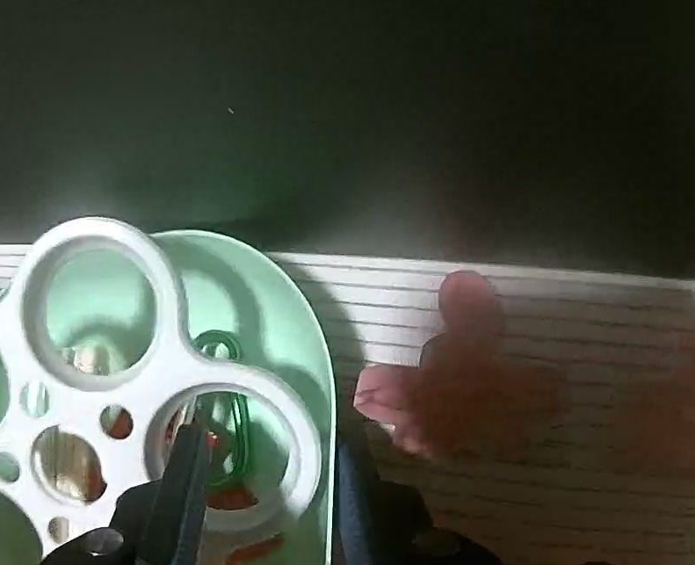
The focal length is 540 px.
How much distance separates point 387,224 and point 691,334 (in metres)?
0.08

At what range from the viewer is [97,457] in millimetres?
129

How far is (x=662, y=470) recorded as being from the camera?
4.30 inches

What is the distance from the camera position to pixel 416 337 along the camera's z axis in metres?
0.14

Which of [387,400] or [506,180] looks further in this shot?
[387,400]

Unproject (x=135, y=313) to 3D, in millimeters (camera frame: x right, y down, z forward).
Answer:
(-61, 9, 147)

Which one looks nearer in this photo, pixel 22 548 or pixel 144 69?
pixel 144 69

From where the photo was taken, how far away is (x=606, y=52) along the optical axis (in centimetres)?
5.0

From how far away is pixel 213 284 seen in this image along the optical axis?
14.0 centimetres

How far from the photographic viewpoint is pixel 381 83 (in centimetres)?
6.5

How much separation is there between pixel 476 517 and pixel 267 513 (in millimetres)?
50

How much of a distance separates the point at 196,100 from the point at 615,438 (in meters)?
0.12

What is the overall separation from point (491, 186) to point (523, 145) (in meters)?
0.02

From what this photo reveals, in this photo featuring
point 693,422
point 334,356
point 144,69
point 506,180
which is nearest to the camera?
point 144,69

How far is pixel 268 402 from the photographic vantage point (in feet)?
0.38

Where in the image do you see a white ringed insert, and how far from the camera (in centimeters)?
(67,381), 11.6 centimeters

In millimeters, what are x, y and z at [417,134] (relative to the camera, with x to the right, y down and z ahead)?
(11, -22, 78)

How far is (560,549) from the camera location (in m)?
0.11

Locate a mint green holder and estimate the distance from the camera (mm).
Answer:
(268, 314), 135 mm

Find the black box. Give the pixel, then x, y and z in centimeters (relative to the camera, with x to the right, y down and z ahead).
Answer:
(409,47), at (0.8, -2.6, 5.7)
